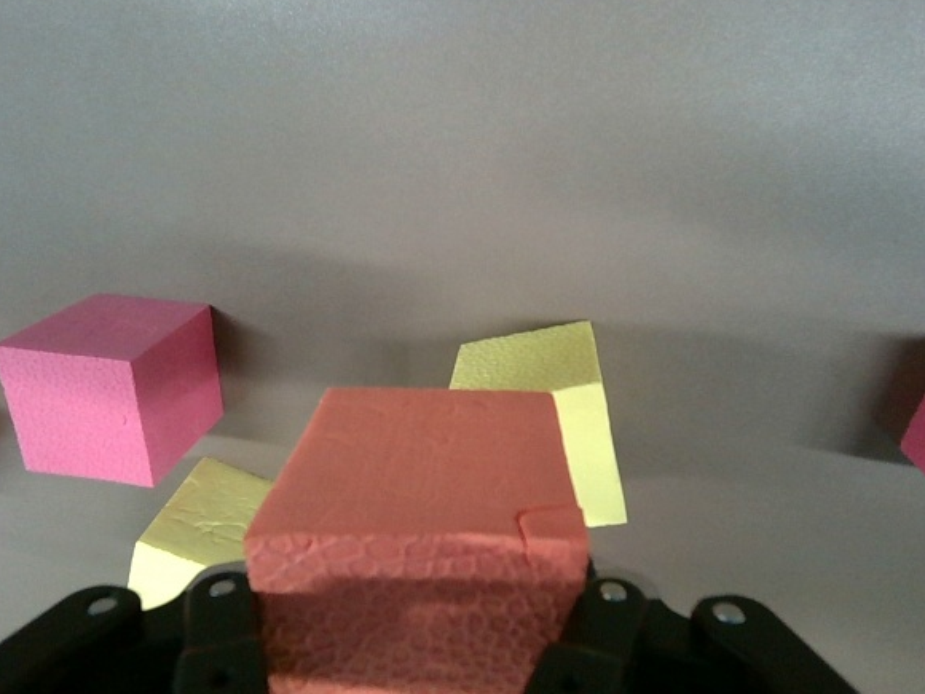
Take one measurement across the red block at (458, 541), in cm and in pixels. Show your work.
Real size: about 5.9 cm
Endpoints: (246, 541), (587, 541)
Size in pixels = 587 - 246 = 341 px
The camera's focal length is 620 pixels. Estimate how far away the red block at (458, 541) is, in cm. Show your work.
Distance = focal length * real size / size in pixels = 620 * 5.9 / 341 = 10.7 cm
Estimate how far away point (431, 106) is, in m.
0.24
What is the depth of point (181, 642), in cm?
10.3
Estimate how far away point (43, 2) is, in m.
0.24
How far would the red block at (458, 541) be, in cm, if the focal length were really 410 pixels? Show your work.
Distance = focal length * real size / size in pixels = 410 * 5.9 / 341 = 7.1 cm
